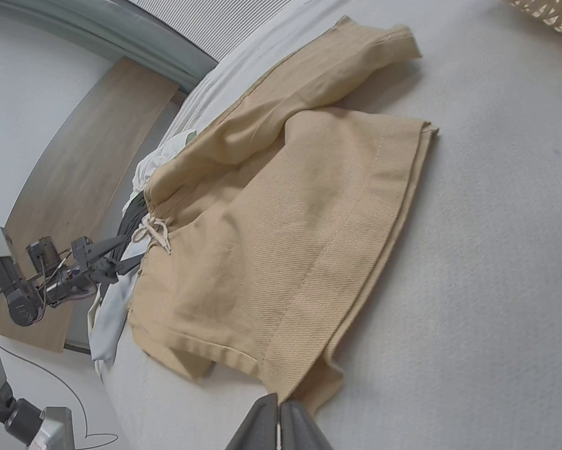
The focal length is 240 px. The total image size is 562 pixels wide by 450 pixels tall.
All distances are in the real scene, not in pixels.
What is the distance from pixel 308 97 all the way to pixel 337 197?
0.282ft

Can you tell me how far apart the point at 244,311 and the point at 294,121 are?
0.397 feet

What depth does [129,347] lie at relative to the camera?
12.41 inches

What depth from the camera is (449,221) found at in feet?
0.294

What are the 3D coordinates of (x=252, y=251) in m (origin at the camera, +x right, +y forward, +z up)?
(-0.013, 0.110, -0.012)

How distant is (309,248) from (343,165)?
1.93 inches

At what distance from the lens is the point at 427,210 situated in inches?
3.88

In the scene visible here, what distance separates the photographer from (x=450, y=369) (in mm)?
63

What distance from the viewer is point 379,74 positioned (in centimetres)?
16.7

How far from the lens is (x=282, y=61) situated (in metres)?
0.343

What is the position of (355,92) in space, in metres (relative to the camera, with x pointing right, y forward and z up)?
(0.058, 0.177, 0.106)

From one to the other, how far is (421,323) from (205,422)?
16.4 centimetres

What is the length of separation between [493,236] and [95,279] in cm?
49.0

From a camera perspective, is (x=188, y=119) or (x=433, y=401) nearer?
(x=433, y=401)

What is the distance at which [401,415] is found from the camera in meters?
0.065

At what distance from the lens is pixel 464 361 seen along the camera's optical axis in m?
0.062

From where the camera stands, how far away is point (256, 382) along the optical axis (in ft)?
0.395

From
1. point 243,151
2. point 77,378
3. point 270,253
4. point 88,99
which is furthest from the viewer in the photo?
point 88,99

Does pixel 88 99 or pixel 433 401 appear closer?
pixel 433 401

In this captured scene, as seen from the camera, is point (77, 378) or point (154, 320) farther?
point (77, 378)

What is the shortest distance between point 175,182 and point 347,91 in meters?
0.243

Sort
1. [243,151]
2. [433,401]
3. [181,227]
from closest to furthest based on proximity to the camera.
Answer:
[433,401]
[243,151]
[181,227]

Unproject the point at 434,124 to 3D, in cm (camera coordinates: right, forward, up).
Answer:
(8.3, 11.5, 5.8)
